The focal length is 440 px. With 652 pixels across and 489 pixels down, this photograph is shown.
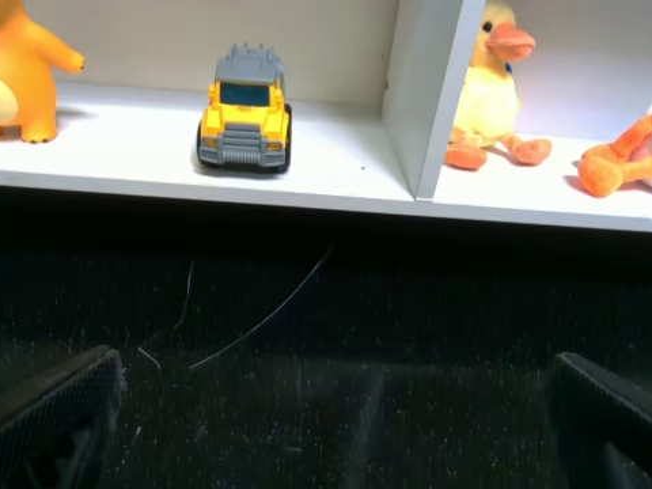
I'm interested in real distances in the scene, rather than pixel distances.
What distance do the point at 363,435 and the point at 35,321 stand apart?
0.23 meters

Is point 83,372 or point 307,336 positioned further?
point 307,336

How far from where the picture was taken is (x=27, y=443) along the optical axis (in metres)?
0.07

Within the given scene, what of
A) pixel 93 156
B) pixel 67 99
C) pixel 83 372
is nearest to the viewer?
pixel 83 372

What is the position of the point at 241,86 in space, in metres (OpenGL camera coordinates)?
(-0.055, 0.102, -0.281)

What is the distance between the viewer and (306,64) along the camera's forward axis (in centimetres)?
43.3

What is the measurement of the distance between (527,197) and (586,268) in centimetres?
15.3

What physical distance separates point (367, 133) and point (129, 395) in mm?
283

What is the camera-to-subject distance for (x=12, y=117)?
0.29 metres

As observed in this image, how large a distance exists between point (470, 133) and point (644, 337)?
215mm

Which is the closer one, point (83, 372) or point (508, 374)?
point (83, 372)

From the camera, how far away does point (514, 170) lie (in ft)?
1.22

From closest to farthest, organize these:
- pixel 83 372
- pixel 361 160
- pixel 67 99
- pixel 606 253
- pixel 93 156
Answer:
pixel 83 372, pixel 93 156, pixel 361 160, pixel 67 99, pixel 606 253

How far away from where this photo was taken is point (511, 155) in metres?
0.40

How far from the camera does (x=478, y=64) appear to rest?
34.2 centimetres

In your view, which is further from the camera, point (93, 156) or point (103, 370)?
point (93, 156)

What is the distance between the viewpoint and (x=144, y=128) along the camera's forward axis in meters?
0.36

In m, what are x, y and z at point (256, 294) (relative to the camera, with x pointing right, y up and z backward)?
(-0.056, -0.039, -0.348)

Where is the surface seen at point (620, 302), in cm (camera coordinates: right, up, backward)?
(25.9, -5.1, -39.8)

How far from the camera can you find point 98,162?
301 mm

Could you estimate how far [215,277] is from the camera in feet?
1.17

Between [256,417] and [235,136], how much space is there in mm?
174
